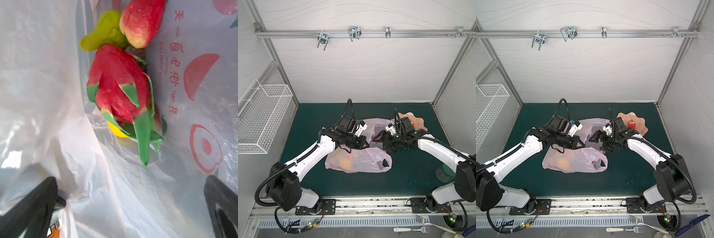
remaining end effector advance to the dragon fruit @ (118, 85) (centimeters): 13.9
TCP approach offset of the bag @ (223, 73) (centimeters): 10.2
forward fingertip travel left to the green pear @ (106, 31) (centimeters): 20.5
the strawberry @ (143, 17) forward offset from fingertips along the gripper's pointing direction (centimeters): 16.1
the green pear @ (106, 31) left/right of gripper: left
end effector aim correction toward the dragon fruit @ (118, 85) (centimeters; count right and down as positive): [-1.1, -0.7]
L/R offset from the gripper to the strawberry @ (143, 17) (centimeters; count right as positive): 2.3
